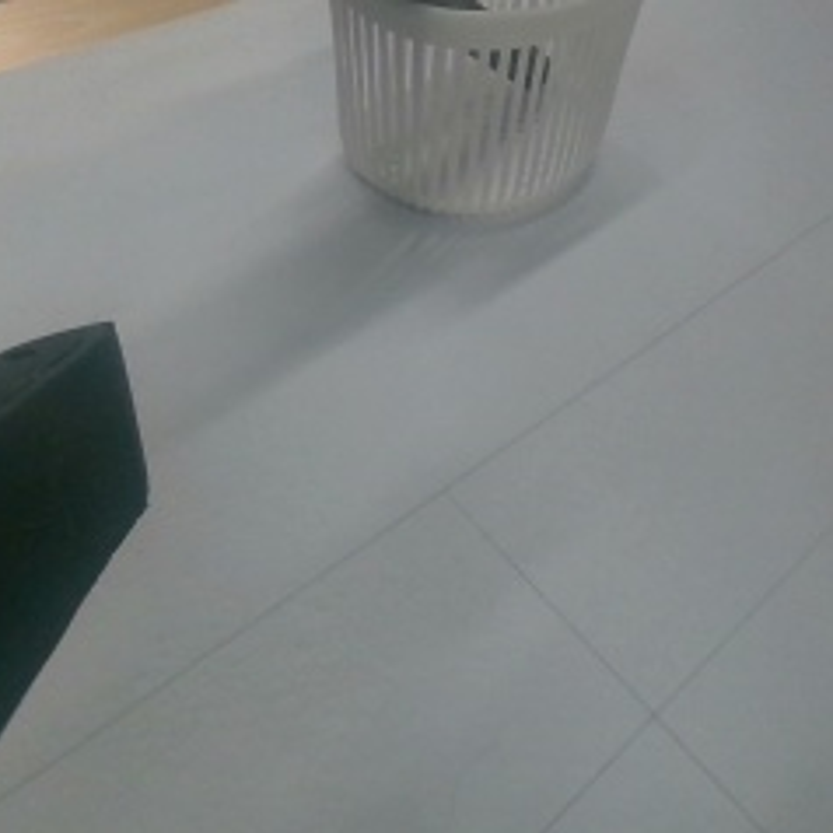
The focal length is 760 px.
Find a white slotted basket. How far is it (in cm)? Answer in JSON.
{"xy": [477, 89], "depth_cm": 26.6}
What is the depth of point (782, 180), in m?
0.365
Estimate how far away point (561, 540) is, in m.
0.243
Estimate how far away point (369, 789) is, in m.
0.196
